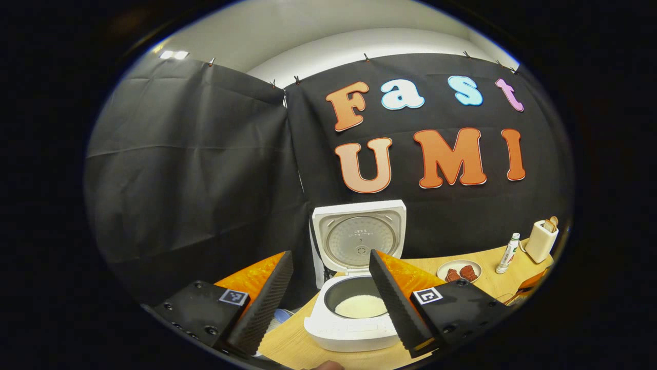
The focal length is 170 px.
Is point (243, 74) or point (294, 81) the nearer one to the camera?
point (243, 74)

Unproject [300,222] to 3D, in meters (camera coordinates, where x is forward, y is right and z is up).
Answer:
(1.068, -0.191, -0.275)

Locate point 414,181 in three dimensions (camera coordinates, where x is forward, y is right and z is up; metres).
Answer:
(0.715, 0.419, 0.031)

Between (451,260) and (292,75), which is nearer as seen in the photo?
(451,260)

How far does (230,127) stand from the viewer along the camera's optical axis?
2.154 feet

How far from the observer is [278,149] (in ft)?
3.257

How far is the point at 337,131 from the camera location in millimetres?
923

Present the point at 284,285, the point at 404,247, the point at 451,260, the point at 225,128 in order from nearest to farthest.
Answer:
the point at 284,285
the point at 451,260
the point at 225,128
the point at 404,247

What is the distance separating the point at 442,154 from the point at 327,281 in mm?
764

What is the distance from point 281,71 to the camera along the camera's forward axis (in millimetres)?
1190

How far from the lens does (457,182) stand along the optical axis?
60.8 cm

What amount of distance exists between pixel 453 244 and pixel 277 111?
4.878ft

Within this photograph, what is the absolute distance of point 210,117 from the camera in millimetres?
536

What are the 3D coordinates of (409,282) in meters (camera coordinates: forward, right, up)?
(0.081, 0.053, -0.071)

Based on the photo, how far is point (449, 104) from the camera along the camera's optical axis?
0.557 metres

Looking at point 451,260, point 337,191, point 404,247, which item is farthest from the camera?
point 337,191

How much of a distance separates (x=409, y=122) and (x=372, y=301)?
877 millimetres

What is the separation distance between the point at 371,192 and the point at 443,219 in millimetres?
422

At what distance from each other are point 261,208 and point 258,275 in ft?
2.480

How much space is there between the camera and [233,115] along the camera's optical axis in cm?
67.7

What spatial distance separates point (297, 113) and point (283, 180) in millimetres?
583

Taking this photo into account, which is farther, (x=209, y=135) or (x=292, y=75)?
(x=292, y=75)

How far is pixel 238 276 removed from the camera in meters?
0.088
